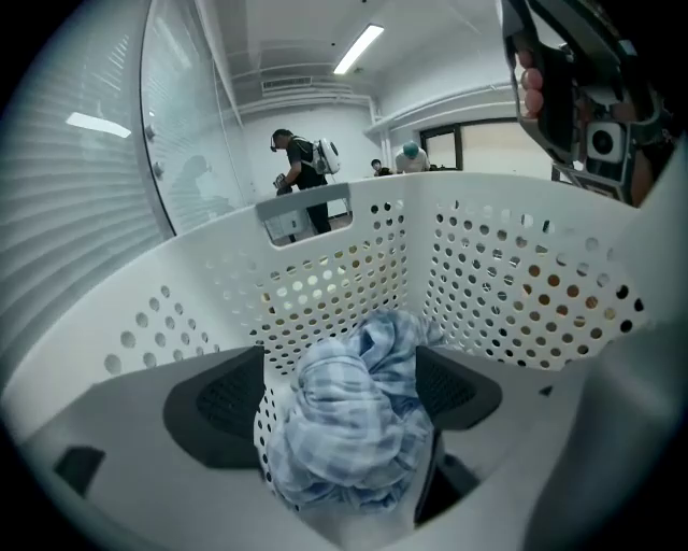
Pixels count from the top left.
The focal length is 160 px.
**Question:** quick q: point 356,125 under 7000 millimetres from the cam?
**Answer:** yes

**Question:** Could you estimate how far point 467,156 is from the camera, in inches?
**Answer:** About 97.4 inches from the camera.

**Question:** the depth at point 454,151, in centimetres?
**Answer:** Point 454,151 sits about 266.1 centimetres away.

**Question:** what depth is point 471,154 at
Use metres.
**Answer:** About 2.377 metres from the camera.

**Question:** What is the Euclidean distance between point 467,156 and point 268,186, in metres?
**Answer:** ~4.484 metres

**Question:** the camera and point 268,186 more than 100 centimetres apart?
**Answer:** yes

